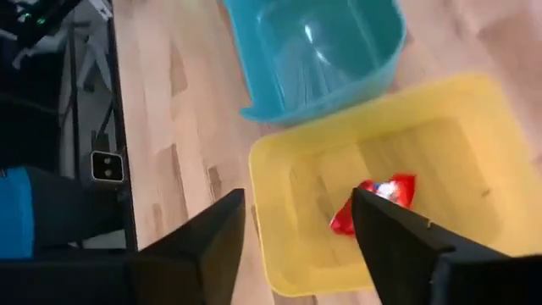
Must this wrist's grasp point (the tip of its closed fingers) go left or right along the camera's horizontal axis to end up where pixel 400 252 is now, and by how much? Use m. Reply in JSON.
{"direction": "right", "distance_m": 0.022}

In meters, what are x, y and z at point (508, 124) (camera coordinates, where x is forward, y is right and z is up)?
(0.171, 0.146, 0.018)

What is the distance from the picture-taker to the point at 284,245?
0.823 ft

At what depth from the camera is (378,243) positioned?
0.08 m

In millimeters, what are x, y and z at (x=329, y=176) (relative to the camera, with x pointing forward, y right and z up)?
(275, 53, -24)

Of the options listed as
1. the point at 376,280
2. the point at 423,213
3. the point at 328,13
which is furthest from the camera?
the point at 328,13

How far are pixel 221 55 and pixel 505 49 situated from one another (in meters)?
0.31

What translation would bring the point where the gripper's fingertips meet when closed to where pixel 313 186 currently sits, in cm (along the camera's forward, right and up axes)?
(17.1, 2.8, -1.7)

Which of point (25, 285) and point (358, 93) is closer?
point (25, 285)

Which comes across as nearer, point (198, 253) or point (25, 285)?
point (25, 285)

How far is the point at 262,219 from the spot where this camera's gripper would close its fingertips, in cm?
13.3

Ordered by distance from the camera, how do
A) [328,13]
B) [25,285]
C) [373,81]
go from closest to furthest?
1. [25,285]
2. [373,81]
3. [328,13]

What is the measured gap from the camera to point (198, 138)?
360 millimetres

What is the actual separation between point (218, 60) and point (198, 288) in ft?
1.16

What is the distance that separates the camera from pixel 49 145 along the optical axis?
1977mm

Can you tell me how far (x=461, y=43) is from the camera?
0.808 feet

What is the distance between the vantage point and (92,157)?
0.37 metres

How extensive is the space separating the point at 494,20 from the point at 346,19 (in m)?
0.13

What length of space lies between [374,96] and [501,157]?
109 mm

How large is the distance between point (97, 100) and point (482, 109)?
7.495 feet

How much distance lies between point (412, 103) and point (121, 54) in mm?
476

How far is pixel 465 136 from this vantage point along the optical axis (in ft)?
0.76

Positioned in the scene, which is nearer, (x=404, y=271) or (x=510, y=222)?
(x=404, y=271)

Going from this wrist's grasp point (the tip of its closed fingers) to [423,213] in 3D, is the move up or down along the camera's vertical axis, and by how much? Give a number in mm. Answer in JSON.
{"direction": "down", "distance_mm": 34}

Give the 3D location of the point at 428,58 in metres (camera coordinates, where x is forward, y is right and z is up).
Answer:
(0.256, 0.143, 0.088)

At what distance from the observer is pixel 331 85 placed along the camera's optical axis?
290 mm

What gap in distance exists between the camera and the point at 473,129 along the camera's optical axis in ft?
0.75
